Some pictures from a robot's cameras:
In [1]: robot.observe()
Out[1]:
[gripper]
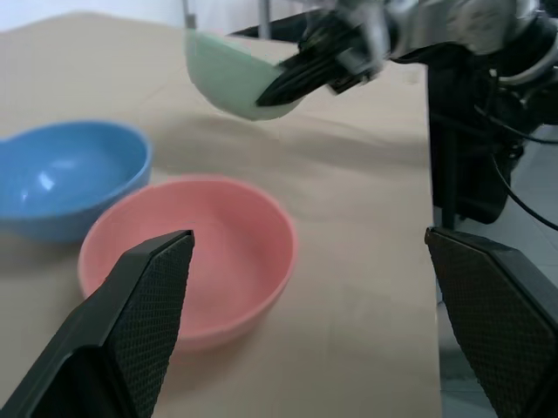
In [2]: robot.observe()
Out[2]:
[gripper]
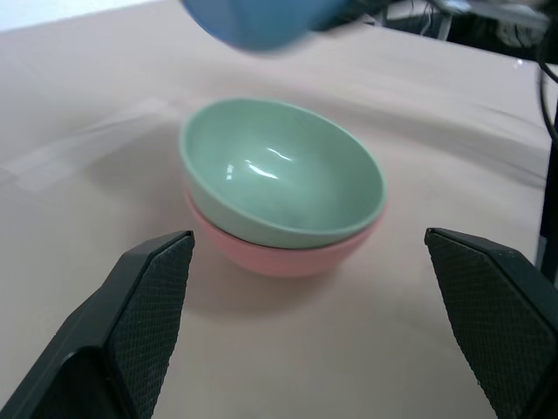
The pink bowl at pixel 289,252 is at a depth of 184 mm.
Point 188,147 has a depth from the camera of 216 mm.
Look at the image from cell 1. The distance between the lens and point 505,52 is 315 mm.
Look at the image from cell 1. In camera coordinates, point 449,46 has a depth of 334 mm.
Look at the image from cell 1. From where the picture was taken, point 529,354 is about 62 mm away.
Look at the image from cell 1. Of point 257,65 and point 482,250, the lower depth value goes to point 482,250.
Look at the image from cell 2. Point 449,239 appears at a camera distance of 88 mm.
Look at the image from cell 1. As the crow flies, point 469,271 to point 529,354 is 22 mm.
